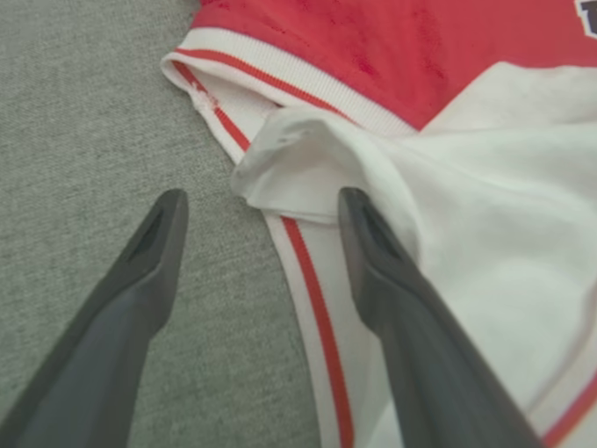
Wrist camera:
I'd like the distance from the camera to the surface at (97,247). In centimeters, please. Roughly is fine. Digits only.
11

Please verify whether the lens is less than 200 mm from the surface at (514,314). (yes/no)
Yes

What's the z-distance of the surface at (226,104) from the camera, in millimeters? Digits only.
134

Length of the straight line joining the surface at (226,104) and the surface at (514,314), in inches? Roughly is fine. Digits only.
4

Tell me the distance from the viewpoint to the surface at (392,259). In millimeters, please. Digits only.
85

